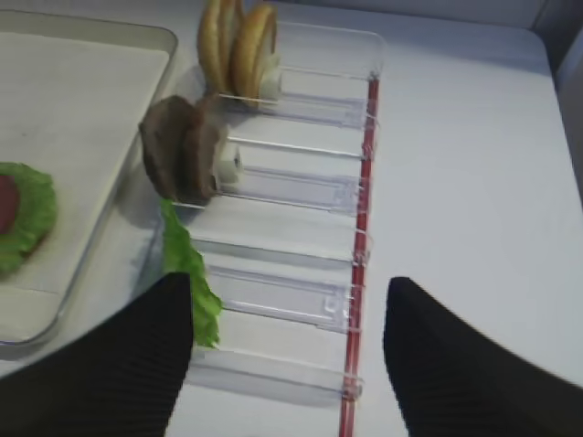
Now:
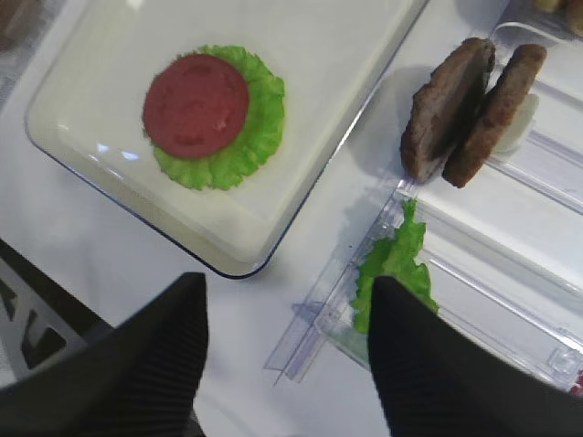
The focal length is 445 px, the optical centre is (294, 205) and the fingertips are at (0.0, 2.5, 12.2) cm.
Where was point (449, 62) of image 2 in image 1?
[158, 104]
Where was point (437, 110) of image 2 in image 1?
[156, 128]
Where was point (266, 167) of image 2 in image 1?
[47, 249]
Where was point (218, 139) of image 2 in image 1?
out of view
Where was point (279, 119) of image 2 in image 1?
[50, 200]
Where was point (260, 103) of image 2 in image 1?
[31, 194]
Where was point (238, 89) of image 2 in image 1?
[8, 189]
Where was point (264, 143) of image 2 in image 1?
[39, 221]
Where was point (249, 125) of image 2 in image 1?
[23, 214]
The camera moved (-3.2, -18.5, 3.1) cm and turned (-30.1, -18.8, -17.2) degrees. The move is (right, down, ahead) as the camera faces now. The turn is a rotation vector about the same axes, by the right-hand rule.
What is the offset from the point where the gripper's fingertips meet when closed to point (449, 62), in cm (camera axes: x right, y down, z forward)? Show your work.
In image 1: (158, 104)
Lens distortion: small
Corrected for the turn = (158, 104) rotated by (30.1, 18.8, 17.2) degrees = (379, -223)
Shift in y = -223 - 62 = -285 px
Pixels from centre = -223 - 205 = -428 px
Depth = (focal length * move down - pixels from centre * move ahead) / shift = (445 * (-18.5) - (-428) * 3.1) / (-285) = (-8232.5 - (-1326.8)) / (-285) = -6905.7 / (-285) = 24.2 cm
Right of the camera ~ 8.3 cm
Down from the camera ~ -7.7 cm
Offset = (right, down, depth) - fingertips = (8.3, -7.7, 24.2) - (0.0, 2.5, 12.2) = (8.3, -10.2, 12.0) cm
Is that point where the fingertips would close? no
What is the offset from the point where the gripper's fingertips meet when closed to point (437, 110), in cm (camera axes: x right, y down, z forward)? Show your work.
In image 1: (156, 128)
Lens distortion: small
Corrected for the turn = (156, 128) rotated by (30.1, 18.8, 17.2) degrees = (368, -183)
Shift in y = -183 - 110 = -293 px
Pixels from centre = -183 - 205 = -388 px
Depth = (focal length * move down - pixels from centre * move ahead) / shift = (445 * (-18.5) - (-388) * 3.1) / (-293) = (-8232.5 - (-1202.8)) / (-293) = -7029.7 / (-293) = 24.0 cm
Right of the camera = (x - centre x) * depth / focal length = (437 - 294) * 24.0 / 445 = 7.7 cm
Down from the camera = (y - centre y) * depth / focal length = (110 - 205) * 24.0 / 445 = -5.1 cm
Offset = (right, down, depth) - fingertips = (7.7, -5.1, 24.0) - (0.0, 2.5, 12.2) = (7.7, -7.6, 11.8) cm
Is that point where the fingertips would close? no
